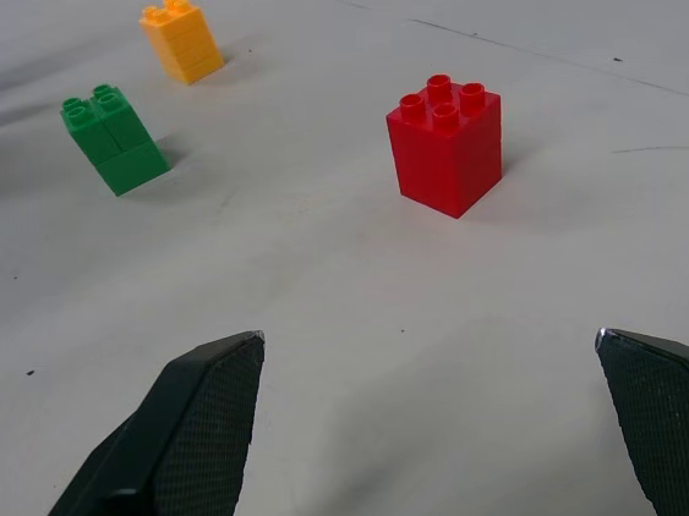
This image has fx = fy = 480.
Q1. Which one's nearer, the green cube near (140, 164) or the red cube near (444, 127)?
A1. Looks like the red cube.

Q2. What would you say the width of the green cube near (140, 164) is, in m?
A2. 0.017 m wide.

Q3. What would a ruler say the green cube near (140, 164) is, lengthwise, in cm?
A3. Roughly 2.8 cm.

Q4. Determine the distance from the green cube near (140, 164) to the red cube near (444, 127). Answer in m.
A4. About 0.153 m apart.

